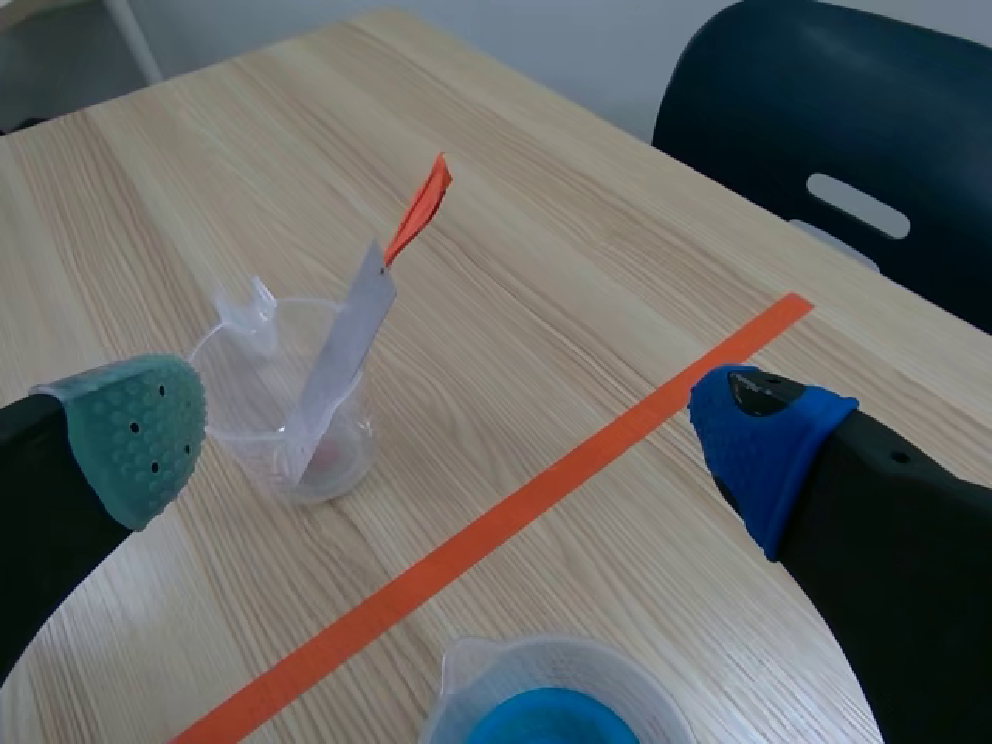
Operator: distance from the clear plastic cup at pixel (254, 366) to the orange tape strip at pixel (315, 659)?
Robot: Around 0.158 meters.
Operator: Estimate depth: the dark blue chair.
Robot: Around 0.592 meters.
